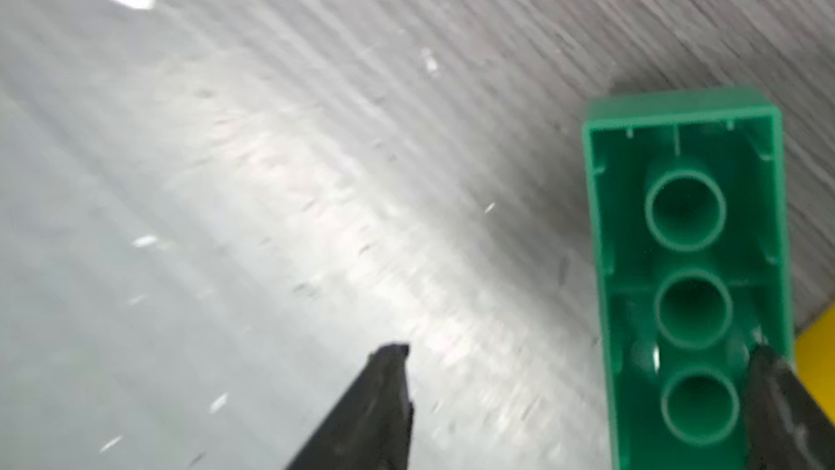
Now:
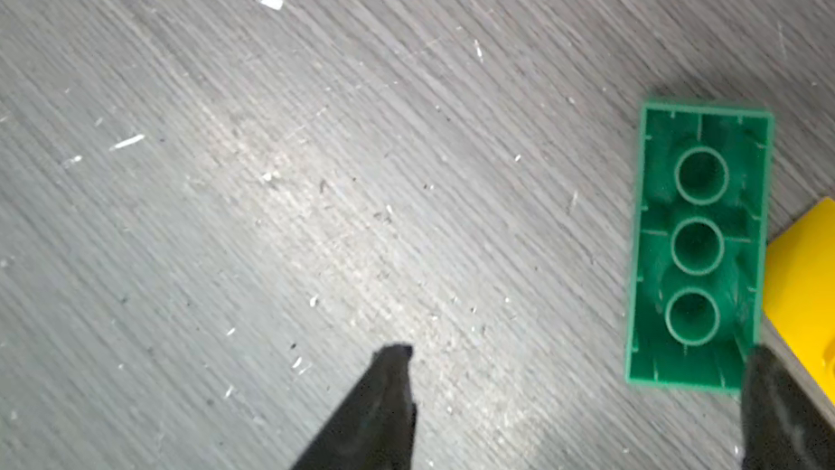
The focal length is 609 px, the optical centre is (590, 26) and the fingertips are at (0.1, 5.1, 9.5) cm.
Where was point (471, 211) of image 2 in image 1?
[429, 279]
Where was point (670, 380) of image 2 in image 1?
out of view
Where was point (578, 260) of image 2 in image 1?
[575, 341]
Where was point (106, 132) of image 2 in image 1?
out of view
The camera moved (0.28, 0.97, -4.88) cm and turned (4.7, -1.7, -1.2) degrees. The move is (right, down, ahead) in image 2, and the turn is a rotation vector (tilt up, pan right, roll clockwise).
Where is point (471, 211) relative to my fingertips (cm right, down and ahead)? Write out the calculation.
In image 1: (429, 279)
Lens distortion: small
Corrected for the turn = (429, 279) rotated by (-4.7, 1.7, 1.2) degrees = (436, 334)
Parallax in y = 334 - 211 = 123 px
Pixels from centre = 334 - 26 = 308 px
Depth = (focal length * move down - pixels from centre * move ahead) / parallax = (609 * 0.97 - 308 * (-4.88)) / 123 = (590.73 - (-1503.04)) / 123 = 2093.77 / 123 = 17.0 cm
Right of the camera: about -3.3 cm
Down from the camera: about 4.8 cm
Offset = (right, down, depth) - fingertips = (-3.3, 4.8, 17.0) - (0.1, 5.1, 9.5) = (-3.4, -0.3, 7.5) cm
Between the fingers? no
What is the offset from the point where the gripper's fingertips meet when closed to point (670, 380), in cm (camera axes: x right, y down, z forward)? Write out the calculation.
In image 1: out of view, so can't triangulate
Estimated depth: about 14.4 cm
Right of the camera: about 1.9 cm
Down from the camera: about 7.8 cm
Offset = (right, down, depth) - fingertips = (1.9, 7.8, 14.4) - (0.1, 5.1, 9.5) = (1.8, 2.7, 4.9) cm
Between the fingers? no
